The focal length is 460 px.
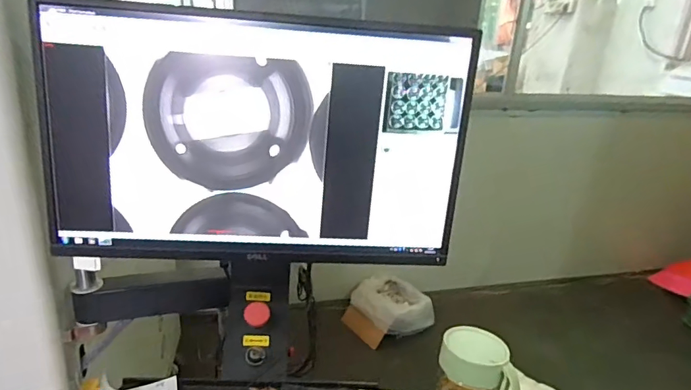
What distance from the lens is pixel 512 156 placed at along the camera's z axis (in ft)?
9.255

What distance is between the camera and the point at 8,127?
612 millimetres

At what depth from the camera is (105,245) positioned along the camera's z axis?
613mm

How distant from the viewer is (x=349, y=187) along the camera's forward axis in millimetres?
639

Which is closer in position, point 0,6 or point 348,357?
point 0,6

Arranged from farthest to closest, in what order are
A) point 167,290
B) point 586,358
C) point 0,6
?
point 586,358
point 167,290
point 0,6

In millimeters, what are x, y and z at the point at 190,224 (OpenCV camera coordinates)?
(-214, 41, 623)

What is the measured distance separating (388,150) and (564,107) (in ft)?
5.979

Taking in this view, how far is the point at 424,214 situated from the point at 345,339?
1507 millimetres

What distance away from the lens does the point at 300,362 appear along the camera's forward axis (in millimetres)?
782

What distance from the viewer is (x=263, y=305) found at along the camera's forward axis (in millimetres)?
729

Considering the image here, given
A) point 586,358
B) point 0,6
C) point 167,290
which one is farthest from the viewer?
point 586,358

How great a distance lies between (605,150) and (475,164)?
0.668 m

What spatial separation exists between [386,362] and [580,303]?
88.8 centimetres

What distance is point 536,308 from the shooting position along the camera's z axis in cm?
209.8

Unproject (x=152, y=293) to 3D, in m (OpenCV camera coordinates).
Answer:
(-0.379, 0.193, 0.880)

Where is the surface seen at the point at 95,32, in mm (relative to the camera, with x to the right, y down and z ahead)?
(-301, -195, 540)

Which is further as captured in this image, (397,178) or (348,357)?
(348,357)

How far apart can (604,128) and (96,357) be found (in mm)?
2627

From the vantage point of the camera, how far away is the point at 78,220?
59.0 centimetres

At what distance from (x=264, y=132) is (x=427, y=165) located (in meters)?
0.227

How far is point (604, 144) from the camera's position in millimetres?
2619

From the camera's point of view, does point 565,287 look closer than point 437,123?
No
